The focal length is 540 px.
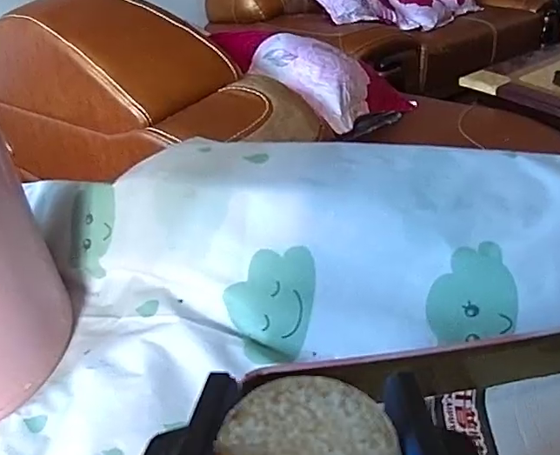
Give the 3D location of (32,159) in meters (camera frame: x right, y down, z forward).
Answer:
(-0.699, -0.196, 1.383)

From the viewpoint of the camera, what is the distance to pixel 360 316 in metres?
0.25

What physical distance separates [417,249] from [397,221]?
0.054ft

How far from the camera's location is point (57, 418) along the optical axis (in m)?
0.22

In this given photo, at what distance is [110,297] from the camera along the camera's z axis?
0.28 meters

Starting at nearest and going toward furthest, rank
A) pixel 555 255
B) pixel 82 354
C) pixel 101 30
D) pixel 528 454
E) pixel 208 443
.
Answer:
pixel 208 443 < pixel 528 454 < pixel 555 255 < pixel 82 354 < pixel 101 30

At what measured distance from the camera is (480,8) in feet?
9.39

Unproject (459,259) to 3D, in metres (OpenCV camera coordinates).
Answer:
(0.084, 0.015, 0.238)

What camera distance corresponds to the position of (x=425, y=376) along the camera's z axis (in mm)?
190

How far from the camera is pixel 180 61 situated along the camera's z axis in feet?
3.46

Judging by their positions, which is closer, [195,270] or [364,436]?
[364,436]

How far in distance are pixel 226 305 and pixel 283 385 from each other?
0.17m

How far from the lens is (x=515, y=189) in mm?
250

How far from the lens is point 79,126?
3.675 feet

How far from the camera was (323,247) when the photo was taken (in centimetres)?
25.6

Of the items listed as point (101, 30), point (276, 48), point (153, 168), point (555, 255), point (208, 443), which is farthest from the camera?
point (276, 48)

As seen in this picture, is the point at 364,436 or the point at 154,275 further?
the point at 154,275

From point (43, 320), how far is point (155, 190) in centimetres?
9.1

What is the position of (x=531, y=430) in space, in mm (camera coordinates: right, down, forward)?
(104, 84, 191)

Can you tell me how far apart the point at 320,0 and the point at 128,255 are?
7.213 ft

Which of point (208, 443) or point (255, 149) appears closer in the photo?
point (208, 443)

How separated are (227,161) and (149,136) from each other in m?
0.72

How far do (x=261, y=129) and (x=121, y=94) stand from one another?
0.927 feet
